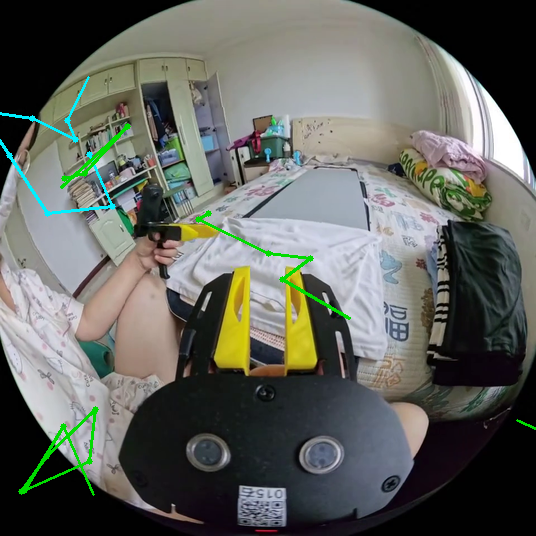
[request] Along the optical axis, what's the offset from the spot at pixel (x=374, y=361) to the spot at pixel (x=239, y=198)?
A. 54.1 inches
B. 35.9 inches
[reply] B
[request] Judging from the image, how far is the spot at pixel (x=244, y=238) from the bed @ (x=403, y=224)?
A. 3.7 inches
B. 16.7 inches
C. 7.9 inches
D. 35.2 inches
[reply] D
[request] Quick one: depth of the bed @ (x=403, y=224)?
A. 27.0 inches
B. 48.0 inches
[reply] A
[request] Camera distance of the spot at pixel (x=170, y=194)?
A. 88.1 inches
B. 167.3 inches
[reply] A
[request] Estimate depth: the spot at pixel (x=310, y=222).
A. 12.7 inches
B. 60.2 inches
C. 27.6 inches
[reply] C
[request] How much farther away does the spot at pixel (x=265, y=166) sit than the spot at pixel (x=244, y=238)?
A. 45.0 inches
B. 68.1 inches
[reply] B
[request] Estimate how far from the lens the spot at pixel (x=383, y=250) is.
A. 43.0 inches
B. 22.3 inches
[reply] B
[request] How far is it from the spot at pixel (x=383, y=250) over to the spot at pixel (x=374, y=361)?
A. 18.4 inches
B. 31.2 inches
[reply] A
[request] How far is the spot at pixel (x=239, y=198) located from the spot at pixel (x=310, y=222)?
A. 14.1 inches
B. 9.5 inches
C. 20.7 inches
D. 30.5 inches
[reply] D
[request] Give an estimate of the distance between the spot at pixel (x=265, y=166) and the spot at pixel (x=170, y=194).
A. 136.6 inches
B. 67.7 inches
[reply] B
